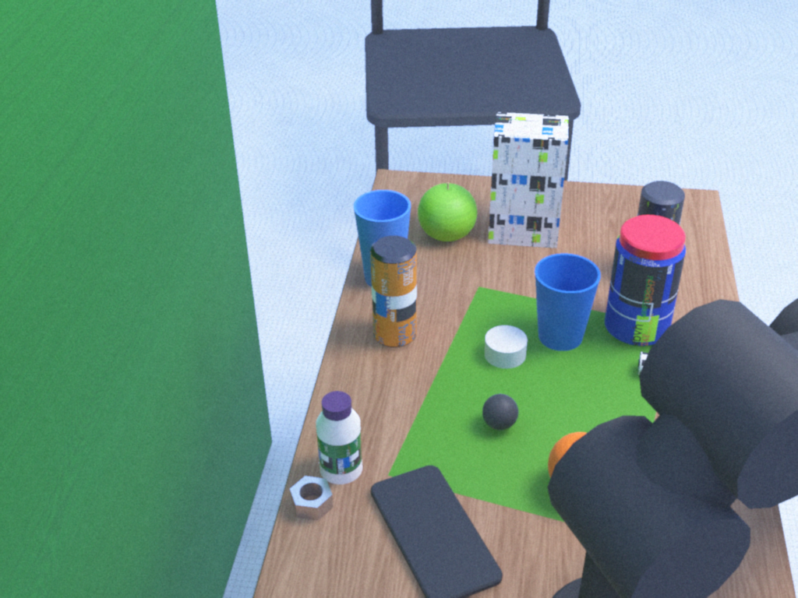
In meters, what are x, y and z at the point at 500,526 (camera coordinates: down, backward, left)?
(0.229, -1.035, -0.102)

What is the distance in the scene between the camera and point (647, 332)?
1.23m

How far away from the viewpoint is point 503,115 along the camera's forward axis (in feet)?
4.43

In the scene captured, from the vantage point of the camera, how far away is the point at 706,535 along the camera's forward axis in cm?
73.2

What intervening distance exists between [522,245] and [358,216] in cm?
26.0

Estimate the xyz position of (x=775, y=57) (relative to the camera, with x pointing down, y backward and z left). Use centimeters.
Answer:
(-77.0, -328.4, -119.8)

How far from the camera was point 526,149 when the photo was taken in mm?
1316

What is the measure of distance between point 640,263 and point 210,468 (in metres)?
0.77

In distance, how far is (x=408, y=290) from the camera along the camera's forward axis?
119.8cm

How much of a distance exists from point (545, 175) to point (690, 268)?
0.762 feet

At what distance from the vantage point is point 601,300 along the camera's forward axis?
1.32 meters

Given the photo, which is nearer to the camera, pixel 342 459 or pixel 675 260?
pixel 342 459

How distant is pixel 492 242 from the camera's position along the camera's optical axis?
141.2 centimetres

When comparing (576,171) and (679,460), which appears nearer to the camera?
(679,460)

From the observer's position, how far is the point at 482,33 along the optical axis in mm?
2365

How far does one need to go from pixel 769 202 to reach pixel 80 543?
6.734 ft

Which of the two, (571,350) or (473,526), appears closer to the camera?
(473,526)
